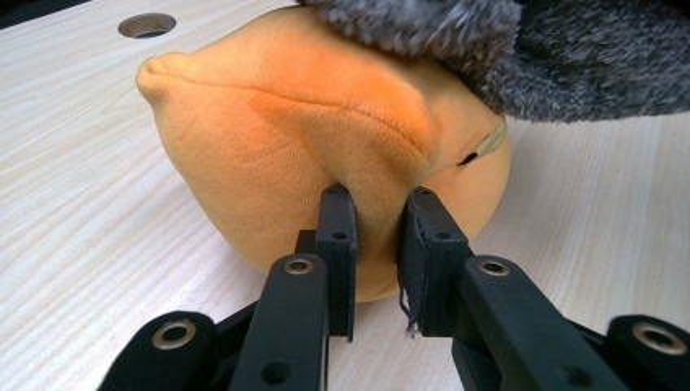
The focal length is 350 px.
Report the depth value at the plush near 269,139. 0.097m
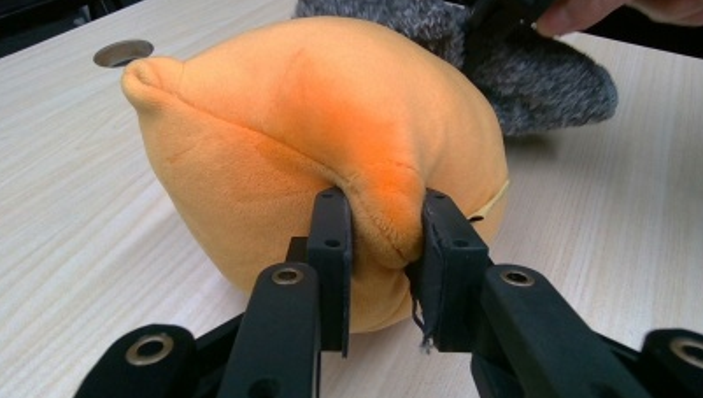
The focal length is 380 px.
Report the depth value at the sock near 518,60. 0.189m
